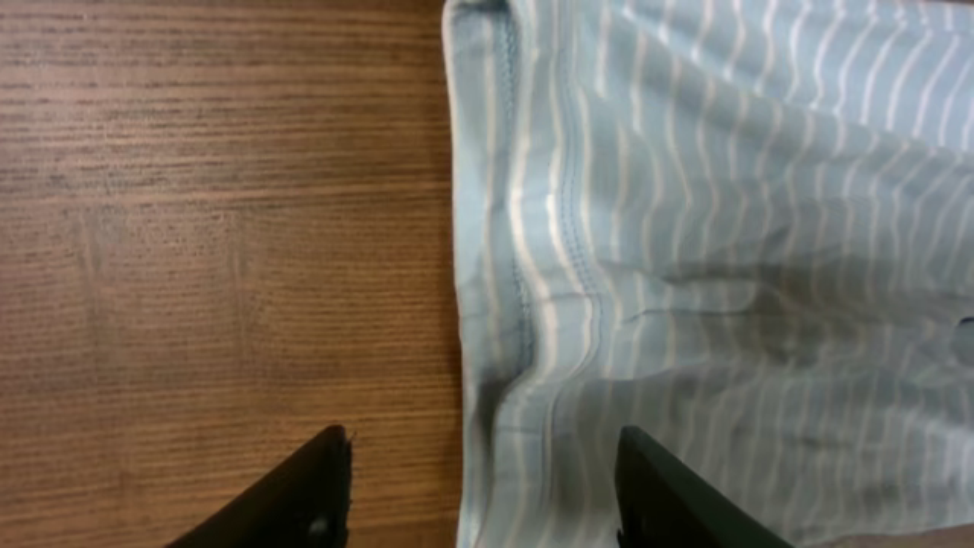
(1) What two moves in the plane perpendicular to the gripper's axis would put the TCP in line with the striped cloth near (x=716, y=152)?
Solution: 6.9 centimetres right; 4.0 centimetres up.
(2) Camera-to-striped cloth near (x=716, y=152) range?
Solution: 14.9 centimetres.
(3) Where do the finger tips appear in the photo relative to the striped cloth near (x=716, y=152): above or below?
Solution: Below.
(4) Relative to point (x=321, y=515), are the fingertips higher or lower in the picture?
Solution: Higher.
